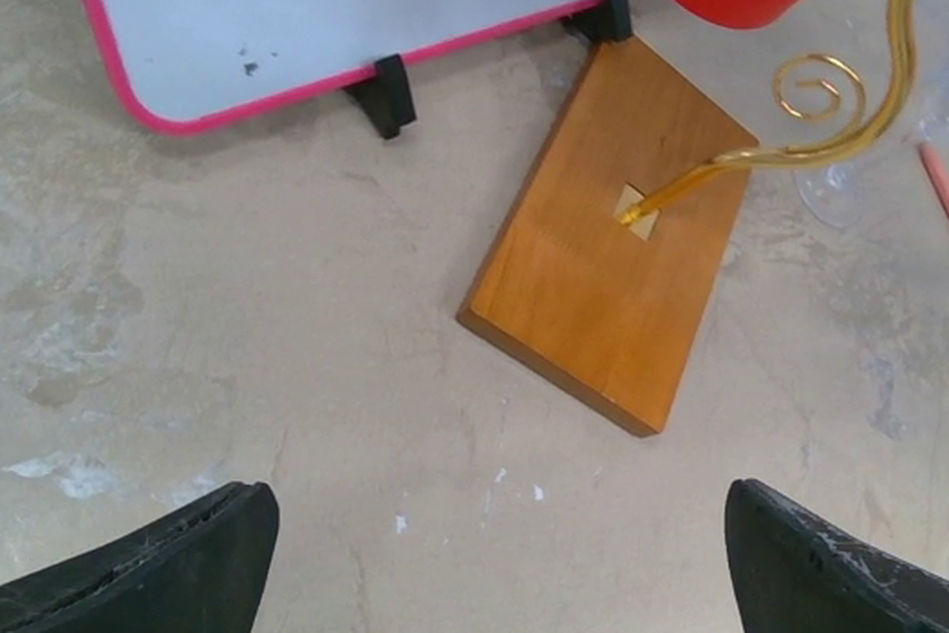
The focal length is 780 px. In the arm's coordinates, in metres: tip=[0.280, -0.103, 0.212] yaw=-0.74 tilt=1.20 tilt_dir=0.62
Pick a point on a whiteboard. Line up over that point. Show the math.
Whiteboard: pixel (246, 15)
Where the gripper would land: (286, 562)
Error right in the picture: about -0.048 m
Error up in the picture: about 0.203 m
Picture right, in the arm's axes = (cos(yaw), sin(yaw)) = (cos(-0.74), sin(-0.74)) = (0.738, -0.674)
Picture up, in the arm's axes = (-sin(yaw), cos(yaw)) = (0.674, 0.738)
Move = error right * picture right + error up * picture up = -0.048 * (0.738, -0.674) + 0.203 * (0.674, 0.738) = (0.101, 0.182) m
Target = tip + move = (0.280, -0.103) + (0.101, 0.182) = (0.381, 0.079) m
Distance to move = sqrt(0.101^2 + 0.182^2) = 0.208 m
Lined up before moving (within 0.02 m)? 0.208 >= 0.02, so no
